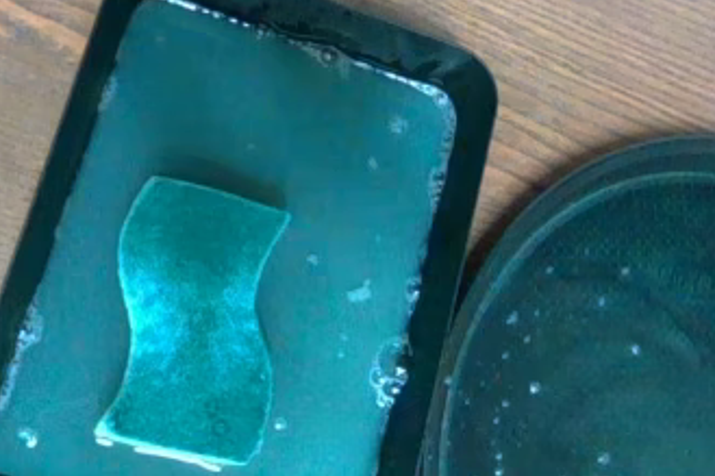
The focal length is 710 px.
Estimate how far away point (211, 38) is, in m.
0.35
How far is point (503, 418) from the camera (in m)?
0.35
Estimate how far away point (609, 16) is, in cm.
40.6
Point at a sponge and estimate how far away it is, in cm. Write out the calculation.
Pixel: (190, 320)
Opposite edges: (178, 460), (211, 188)
Apparent span = √((211 - 178)² + (460 - 188)²) = 274 px
Real span ≈ 11.6 cm
Distance = focal length × real span / apparent span = 710 × 11.6 / 274 = 30.1 cm
